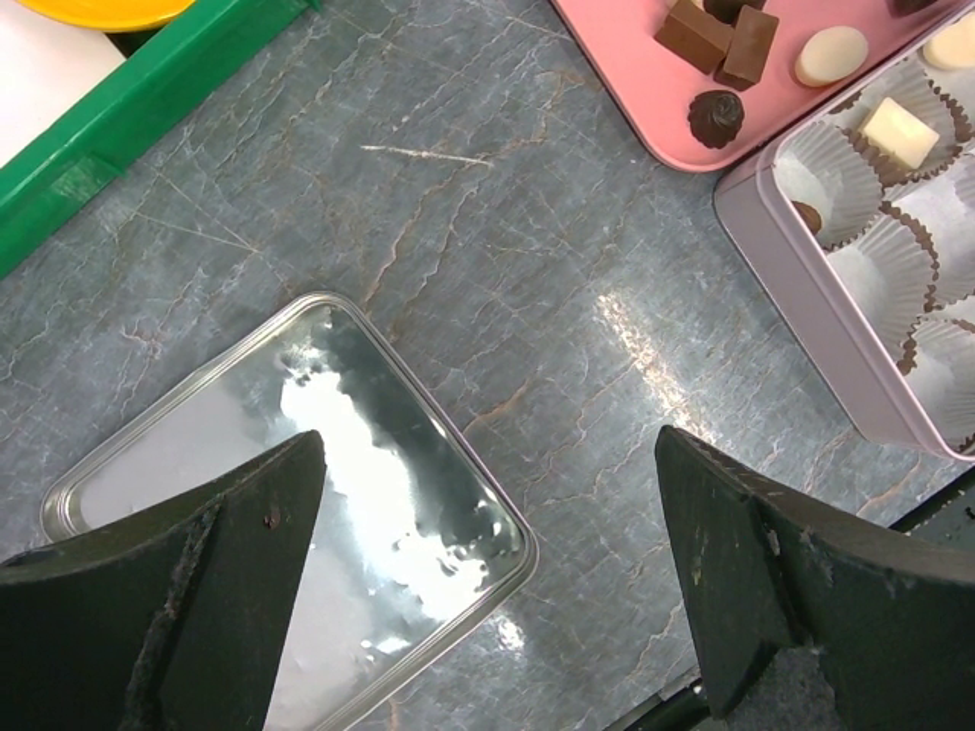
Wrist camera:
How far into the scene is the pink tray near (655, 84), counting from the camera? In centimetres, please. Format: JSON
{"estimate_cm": 31.5}
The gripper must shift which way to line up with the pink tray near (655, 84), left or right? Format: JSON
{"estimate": "right"}
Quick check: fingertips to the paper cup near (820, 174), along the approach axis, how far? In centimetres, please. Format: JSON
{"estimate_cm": 19.8}
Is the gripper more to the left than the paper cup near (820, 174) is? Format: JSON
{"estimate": true}
